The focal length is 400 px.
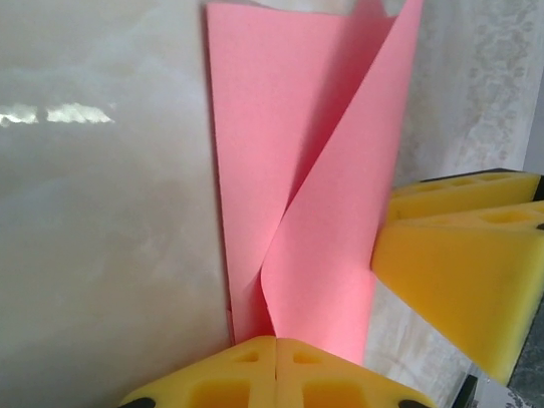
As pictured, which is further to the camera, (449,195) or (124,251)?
(449,195)

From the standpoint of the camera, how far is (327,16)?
0.095 metres

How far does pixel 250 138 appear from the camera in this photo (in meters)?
0.079

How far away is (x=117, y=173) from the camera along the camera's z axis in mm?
61

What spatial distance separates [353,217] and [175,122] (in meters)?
0.052

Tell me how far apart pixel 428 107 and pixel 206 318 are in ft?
0.431

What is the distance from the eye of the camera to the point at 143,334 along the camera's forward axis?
0.231 feet

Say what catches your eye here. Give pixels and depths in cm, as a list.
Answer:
- paper plane (260,120): 8.0 cm

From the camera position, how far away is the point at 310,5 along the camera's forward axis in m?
0.090

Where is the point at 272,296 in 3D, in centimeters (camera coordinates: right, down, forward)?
(0.0, 2.1, 9.0)

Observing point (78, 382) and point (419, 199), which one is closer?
point (78, 382)

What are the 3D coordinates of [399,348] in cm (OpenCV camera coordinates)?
(6.7, 7.6, 20.5)

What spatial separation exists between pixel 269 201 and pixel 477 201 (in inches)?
3.06

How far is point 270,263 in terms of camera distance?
0.088m

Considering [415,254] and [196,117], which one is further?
[415,254]

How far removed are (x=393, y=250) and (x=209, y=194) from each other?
0.053 m

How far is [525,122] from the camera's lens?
416 mm

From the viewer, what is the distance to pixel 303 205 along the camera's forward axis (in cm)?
9.1
